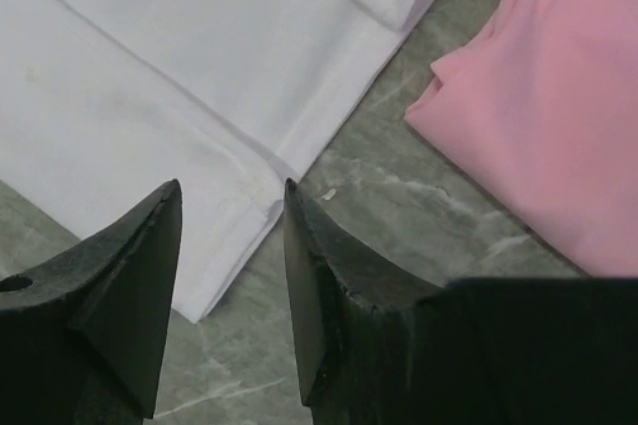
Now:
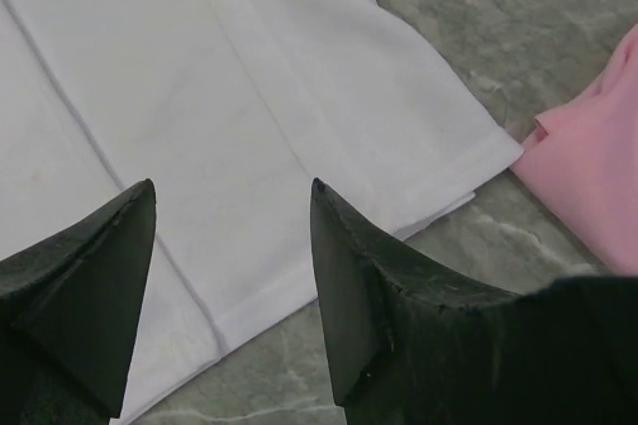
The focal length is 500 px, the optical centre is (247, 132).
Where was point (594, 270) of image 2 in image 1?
[504, 216]
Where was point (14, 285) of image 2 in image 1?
on the gripper
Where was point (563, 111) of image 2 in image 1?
[458, 58]
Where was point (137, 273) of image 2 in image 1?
on the gripper
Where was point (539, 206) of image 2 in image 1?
[445, 159]
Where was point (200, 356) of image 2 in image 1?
hidden
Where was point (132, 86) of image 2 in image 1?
out of view
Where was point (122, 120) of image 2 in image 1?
out of view
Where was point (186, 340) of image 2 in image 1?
hidden
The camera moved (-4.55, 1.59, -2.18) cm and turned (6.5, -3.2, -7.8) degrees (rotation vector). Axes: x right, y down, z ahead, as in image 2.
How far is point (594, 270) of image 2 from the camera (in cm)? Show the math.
Match in image 1: (504, 216)
Lens distortion: small
With the camera's turn undone = (504, 216) rotated by (-6.5, 3.2, 7.8) degrees = (530, 318)
Shift in x = 530 - 594 = -64 px
Pixels from centre = 530 - 247 = 283 px
Depth = (focal length × move right - pixels from centre × move ahead) / shift = (500 × (-4.55) - 283 × (-2.18)) / (-64) = (-2275 - (-616.94)) / (-64) = -1658.06 / (-64) = 25.9 cm
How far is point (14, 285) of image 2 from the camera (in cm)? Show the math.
Match in image 1: it moves with the camera, so can't triangulate
Depth by eye ≈ 7.4 cm
